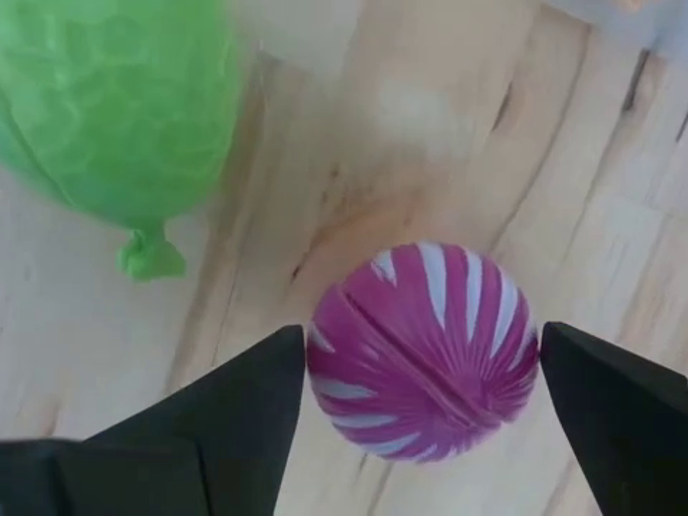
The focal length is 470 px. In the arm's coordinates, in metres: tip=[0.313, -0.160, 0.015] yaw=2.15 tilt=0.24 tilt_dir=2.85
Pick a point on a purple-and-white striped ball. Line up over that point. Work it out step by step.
Purple-and-white striped ball: at (420, 351)
Where the gripper would land: (425, 339)
Error right in the picture ~ -0.005 m
Error up in the picture ~ 0.002 m
Picture right, in the arm's axes = (cos(yaw), sin(yaw)) = (cos(2.15), sin(2.15)) = (-0.547, 0.837)
Picture up, in the arm's axes = (-sin(yaw), cos(yaw)) = (-0.837, -0.547)
Move = error right * picture right + error up * picture up = -0.005 * (-0.547, 0.837) + 0.002 * (-0.837, -0.547) = (0.001, -0.005) m
Target = tip + move = (0.313, -0.160) + (0.001, -0.005) = (0.314, -0.165) m
Length of the move = sqrt(0.001**2 + (-0.005)**2) = 0.005 m
Lined up to begin with (within 0.02 m)? 0.005 < 0.02, so yes
